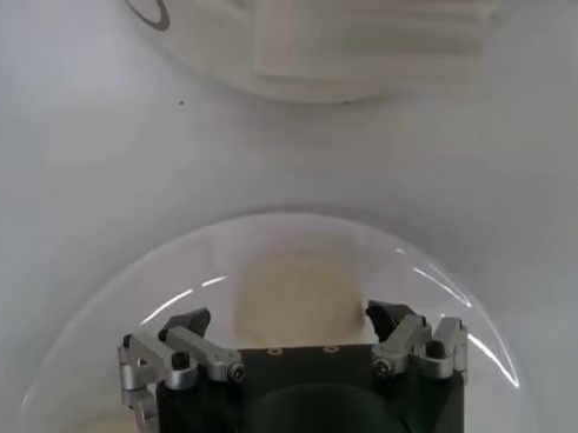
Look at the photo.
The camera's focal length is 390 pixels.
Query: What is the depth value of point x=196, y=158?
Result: The camera is 25.0 centimetres from point x=196, y=158.
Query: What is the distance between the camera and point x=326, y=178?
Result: 26.5 centimetres.
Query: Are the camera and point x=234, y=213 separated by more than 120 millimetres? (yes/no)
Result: yes
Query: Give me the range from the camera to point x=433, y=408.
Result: Roughly 13.4 centimetres from the viewpoint.
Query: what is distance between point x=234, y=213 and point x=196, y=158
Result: About 4.4 centimetres.
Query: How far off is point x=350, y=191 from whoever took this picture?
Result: Estimated at 26.8 centimetres.
